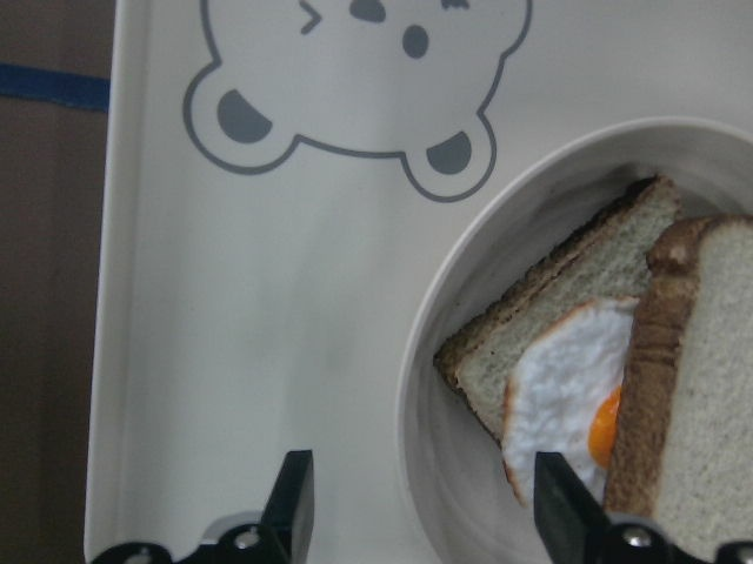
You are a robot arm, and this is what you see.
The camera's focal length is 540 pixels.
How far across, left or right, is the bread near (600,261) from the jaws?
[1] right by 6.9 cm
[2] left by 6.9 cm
1
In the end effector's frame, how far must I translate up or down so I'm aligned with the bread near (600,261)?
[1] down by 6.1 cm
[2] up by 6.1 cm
2
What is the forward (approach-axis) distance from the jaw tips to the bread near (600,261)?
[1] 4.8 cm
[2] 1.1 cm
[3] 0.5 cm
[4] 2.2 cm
1
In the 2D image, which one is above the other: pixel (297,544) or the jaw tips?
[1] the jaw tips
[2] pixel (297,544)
1
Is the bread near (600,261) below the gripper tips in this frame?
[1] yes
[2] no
2
